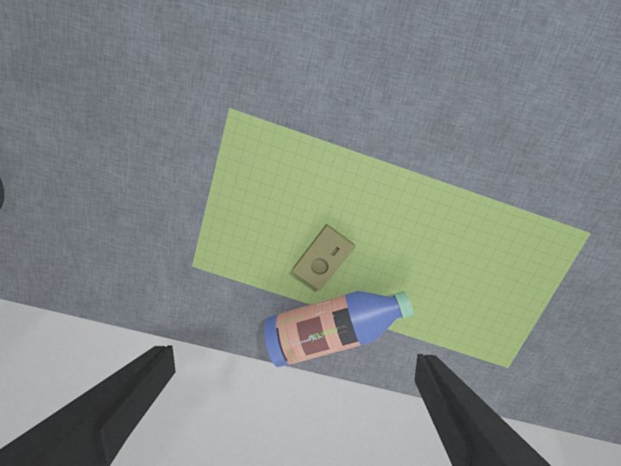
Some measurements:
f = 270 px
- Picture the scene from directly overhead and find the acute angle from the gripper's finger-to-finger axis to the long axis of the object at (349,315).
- 20 degrees
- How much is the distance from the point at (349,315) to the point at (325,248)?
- 81 mm
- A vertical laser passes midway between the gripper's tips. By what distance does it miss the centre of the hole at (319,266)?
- 41 mm
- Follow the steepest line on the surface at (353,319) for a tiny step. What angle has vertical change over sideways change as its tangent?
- 30 degrees
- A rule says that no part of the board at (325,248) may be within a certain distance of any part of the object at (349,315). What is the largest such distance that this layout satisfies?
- 13 mm
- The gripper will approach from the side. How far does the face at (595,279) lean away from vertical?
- 90 degrees
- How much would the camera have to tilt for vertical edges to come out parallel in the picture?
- 76 degrees
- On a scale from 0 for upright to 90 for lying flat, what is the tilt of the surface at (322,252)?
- 90 degrees
